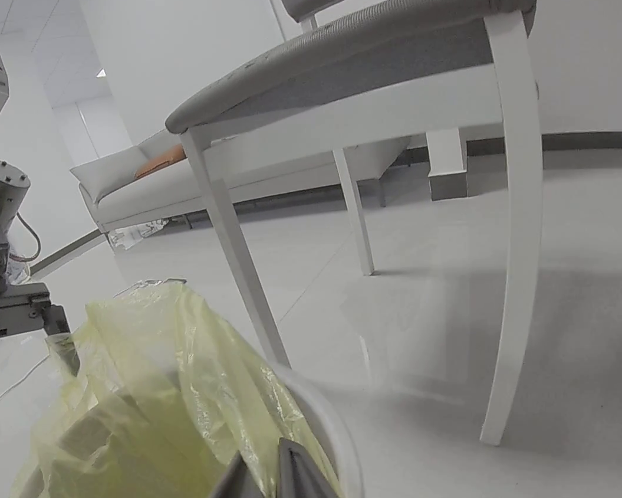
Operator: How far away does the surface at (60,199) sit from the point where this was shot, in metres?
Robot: 3.212 metres
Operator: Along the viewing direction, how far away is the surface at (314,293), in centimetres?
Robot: 74.6 centimetres
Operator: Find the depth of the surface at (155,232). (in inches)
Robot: 84.7 inches
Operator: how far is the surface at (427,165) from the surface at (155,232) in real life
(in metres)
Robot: 1.932 metres
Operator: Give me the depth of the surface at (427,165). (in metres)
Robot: 1.684 metres
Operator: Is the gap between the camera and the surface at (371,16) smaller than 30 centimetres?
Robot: yes
